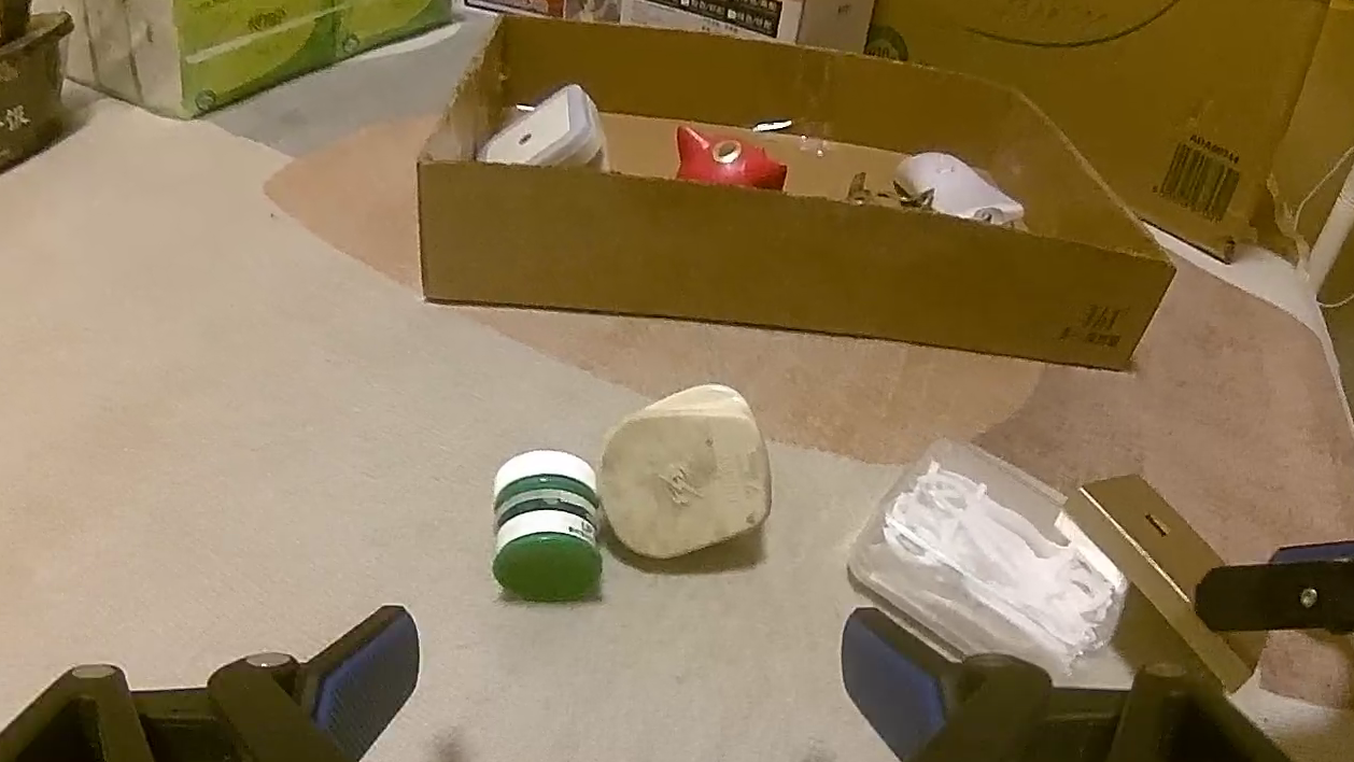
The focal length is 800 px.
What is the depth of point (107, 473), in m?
0.24
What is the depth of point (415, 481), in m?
0.26
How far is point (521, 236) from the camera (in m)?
0.30
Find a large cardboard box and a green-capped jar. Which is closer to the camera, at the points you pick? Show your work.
Large cardboard box: at (632, 239), depth ~ 30.2 cm
Green-capped jar: at (542, 492), depth ~ 22.2 cm
Comparison: 22.2 < 30.2
Answer: green-capped jar
